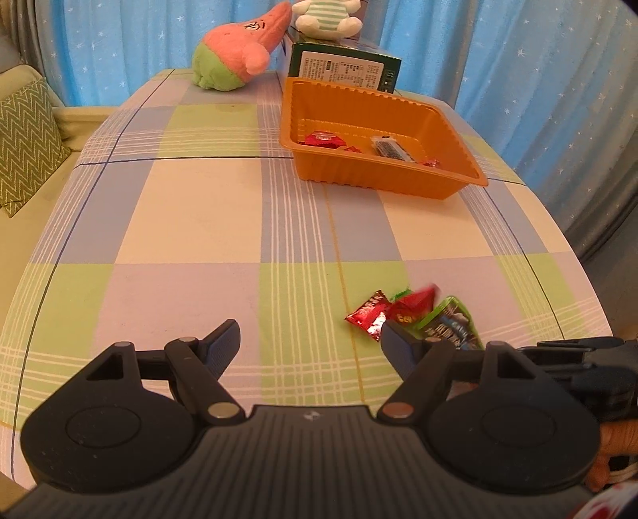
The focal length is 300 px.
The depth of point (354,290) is 27 centimeters.
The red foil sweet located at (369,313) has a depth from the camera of 24 centimeters.
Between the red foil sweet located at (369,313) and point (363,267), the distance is 6 centimeters.
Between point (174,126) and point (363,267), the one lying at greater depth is point (174,126).
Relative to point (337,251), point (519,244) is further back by 7 centimeters.
